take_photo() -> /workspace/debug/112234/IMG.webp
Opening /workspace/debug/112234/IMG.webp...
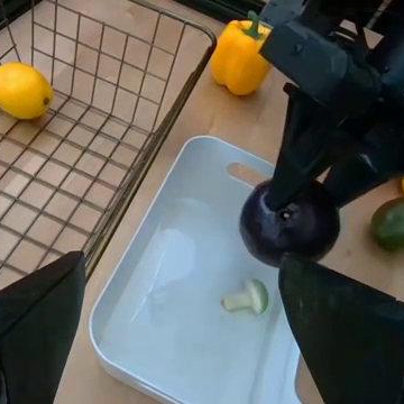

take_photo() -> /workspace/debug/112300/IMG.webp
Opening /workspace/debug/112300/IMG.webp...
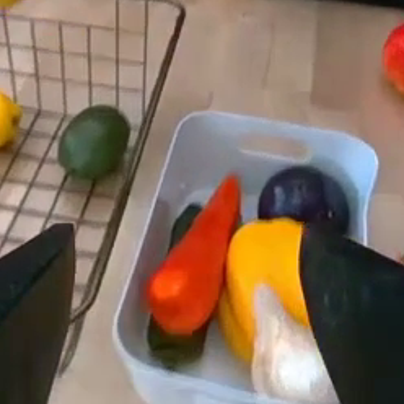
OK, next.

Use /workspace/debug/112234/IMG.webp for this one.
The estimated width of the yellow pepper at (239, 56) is 0.07 m.
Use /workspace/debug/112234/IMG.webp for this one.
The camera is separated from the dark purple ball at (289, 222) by 0.25 m.
